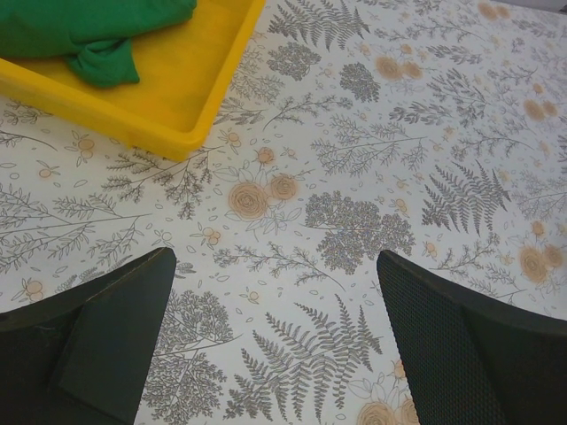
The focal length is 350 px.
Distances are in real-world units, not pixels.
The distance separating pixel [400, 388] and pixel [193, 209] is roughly 10 inches.
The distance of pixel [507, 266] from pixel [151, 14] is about 19 inches.
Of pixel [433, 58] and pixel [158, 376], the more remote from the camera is pixel [433, 58].
